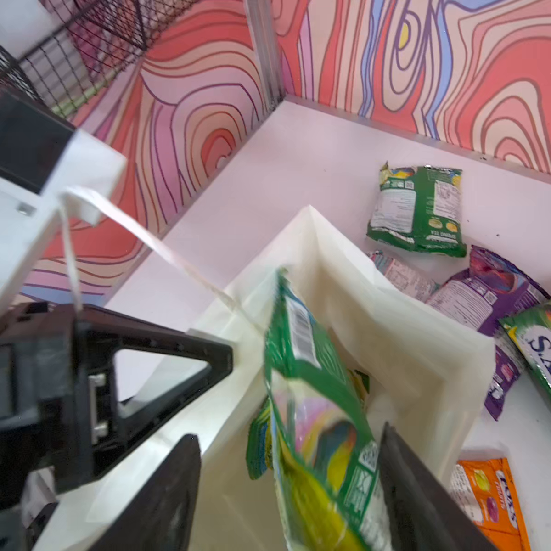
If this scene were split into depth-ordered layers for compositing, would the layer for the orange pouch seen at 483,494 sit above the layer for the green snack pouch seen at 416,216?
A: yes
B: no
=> A
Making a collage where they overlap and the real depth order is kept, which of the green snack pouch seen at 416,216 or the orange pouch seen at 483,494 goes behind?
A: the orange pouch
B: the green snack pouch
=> B
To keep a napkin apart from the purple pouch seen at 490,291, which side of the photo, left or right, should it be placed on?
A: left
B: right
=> A
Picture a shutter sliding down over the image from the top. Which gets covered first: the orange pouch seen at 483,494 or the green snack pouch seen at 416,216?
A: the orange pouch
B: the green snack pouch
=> B
